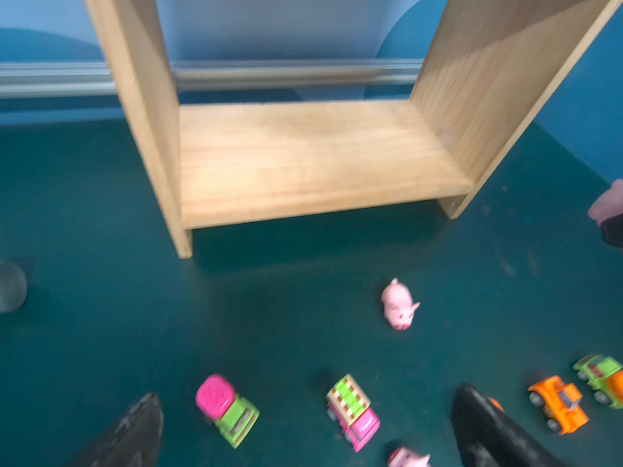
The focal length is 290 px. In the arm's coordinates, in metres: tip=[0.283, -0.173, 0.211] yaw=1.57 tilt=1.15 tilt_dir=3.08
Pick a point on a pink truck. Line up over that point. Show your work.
Pink truck: at (352, 413)
Spot straight below the gripper: (269, 456)
Offset right in the image ≈ 0.066 m
Offset up in the image ≈ 0.025 m
Image right, in the arm's axes = (cos(yaw), sin(yaw)) = (cos(1.57), sin(1.57)) = (0.001, 1.000)
Image up, in the arm's axes = (-sin(yaw), cos(yaw)) = (-1.000, 0.001)
Move = offset right * image right + offset up * image up = 0.066 * (0.001, 1.000) + 0.025 * (-1.000, 0.001) = (-0.025, 0.066) m
New position = tip + move = (0.283, -0.173) + (-0.025, 0.066) = (0.258, -0.107) m
Length of the move = sqrt((-0.025)^2 + 0.066^2) = 0.071 m
Already lined up (within 0.02 m)? 0.071 >= 0.02, so no
